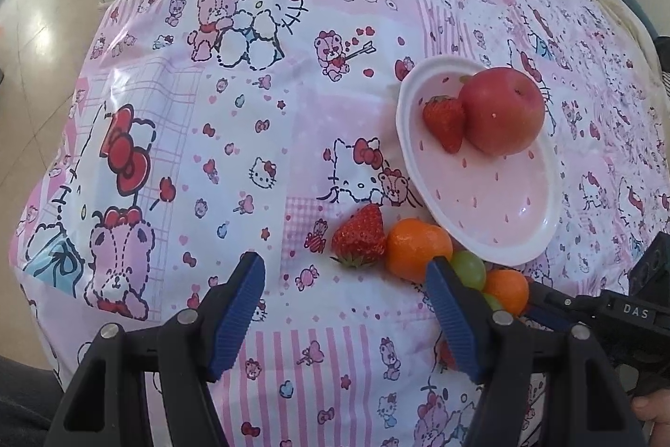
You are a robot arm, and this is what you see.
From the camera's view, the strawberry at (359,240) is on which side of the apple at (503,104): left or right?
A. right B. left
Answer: B
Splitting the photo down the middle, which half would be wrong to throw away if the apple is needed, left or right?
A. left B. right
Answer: B
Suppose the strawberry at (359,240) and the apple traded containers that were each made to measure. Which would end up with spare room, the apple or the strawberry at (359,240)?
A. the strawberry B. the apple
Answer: A
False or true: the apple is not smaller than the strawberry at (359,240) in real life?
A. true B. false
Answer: A
